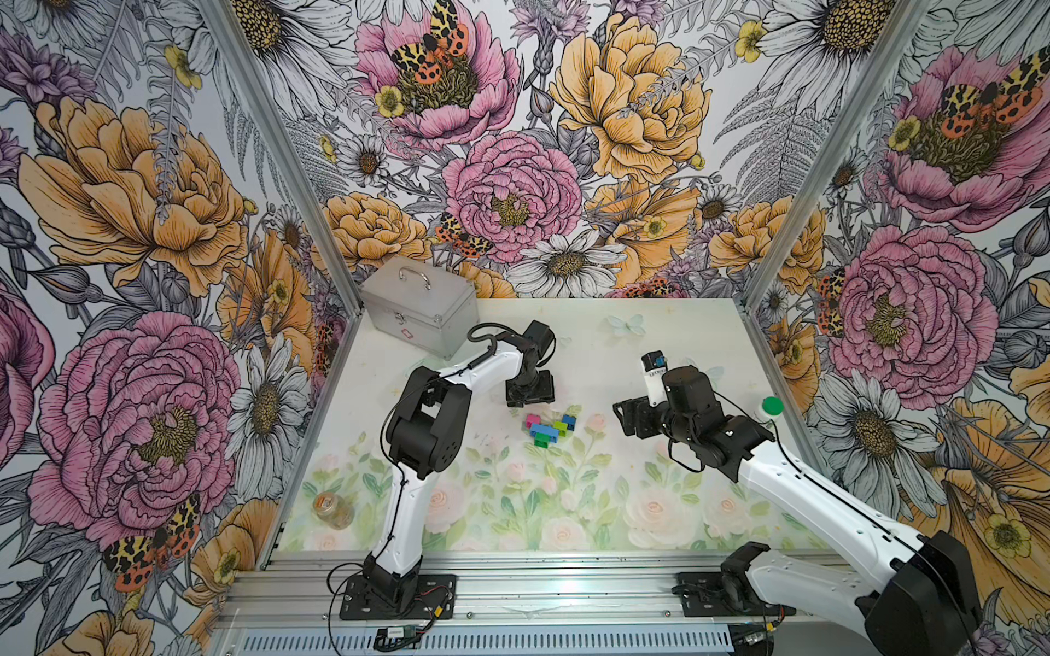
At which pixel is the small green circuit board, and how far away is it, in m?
(390, 636), 0.727 m
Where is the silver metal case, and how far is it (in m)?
(427, 305), 1.024 m
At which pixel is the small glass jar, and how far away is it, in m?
(330, 508), 0.771 m
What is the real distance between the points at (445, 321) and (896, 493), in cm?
98.8
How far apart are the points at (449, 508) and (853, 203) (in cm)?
106.3
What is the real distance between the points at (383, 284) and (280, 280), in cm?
22.3
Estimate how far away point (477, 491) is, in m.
0.880
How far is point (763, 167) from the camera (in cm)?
96.1
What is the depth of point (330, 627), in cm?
71.3
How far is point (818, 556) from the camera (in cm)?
82.5
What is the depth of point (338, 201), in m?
1.020
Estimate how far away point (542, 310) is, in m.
1.228
